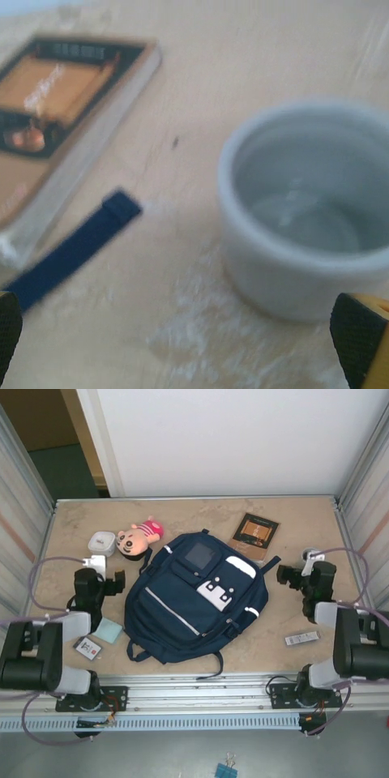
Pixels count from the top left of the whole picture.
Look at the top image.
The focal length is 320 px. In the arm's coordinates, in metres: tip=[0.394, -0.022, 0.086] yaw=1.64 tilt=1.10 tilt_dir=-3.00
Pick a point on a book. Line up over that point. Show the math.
Book: pixel (36, 105)
Where the gripper would land: (200, 356)
Error right in the image ≈ -0.116 m
Error up in the image ≈ 0.175 m
Image right, in the arm's axes = (cos(yaw), sin(yaw)) = (cos(1.64), sin(1.64)) = (-0.069, 0.998)
Image up, in the arm's axes = (-sin(yaw), cos(yaw)) = (-0.998, -0.069)
Move = error right * image right + error up * image up = -0.116 * (-0.069, 0.998) + 0.175 * (-0.998, -0.069) = (-0.167, -0.128) m
New position = tip + move = (0.394, -0.022) + (-0.167, -0.128) = (0.227, -0.150) m
Distance to move = sqrt((-0.167)^2 + (-0.128)^2) = 0.210 m
Lined up to begin with (within 0.02 m)? 0.210 >= 0.02, so no
